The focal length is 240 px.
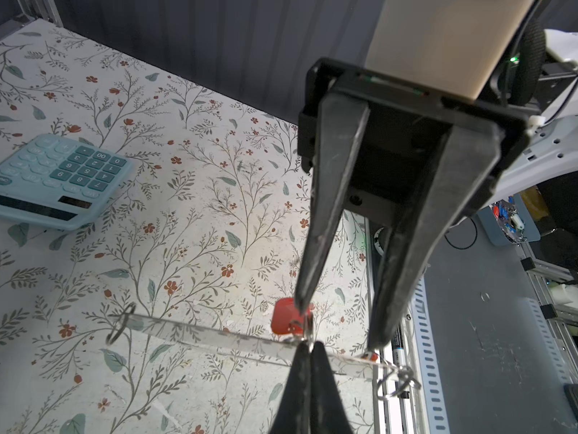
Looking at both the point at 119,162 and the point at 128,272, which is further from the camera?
the point at 119,162

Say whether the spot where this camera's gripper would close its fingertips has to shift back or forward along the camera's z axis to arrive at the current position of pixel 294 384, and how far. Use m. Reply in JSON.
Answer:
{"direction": "back", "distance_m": 0.022}

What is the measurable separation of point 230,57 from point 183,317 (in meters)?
0.50

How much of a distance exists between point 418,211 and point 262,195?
394 mm

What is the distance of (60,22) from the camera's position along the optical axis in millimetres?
551

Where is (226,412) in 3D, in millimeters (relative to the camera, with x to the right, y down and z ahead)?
(-73, 219, 299)

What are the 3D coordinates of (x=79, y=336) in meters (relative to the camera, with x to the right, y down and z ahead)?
(-0.235, 0.126, 0.297)

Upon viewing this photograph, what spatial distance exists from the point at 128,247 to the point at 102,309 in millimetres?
77

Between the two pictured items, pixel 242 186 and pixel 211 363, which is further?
pixel 242 186

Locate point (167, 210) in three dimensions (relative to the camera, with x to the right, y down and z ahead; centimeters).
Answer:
(-18.7, -1.0, 39.8)

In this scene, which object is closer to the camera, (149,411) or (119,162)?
(149,411)

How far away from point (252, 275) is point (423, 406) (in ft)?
1.08

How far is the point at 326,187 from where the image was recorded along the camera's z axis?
0.09 metres

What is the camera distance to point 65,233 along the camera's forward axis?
1.126 ft

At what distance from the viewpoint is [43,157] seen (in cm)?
36.1

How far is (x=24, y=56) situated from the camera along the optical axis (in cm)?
45.2

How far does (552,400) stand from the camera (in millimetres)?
443

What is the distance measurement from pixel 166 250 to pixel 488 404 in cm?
59.0

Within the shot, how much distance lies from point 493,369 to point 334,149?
58.8 cm

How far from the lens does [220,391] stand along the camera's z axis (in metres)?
0.31

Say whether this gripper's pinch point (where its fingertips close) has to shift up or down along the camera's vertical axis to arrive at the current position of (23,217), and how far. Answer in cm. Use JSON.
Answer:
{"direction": "up", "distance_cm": 5.1}

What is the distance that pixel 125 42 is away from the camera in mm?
567

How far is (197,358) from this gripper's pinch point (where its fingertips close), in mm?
279

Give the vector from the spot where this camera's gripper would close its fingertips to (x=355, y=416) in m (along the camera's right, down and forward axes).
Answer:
(0.087, 0.211, 0.241)

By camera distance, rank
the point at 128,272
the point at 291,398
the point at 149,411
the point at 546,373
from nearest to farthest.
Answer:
the point at 291,398 < the point at 149,411 < the point at 128,272 < the point at 546,373

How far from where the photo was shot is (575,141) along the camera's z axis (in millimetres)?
274

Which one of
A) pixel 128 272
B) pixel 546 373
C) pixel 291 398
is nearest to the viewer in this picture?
pixel 291 398
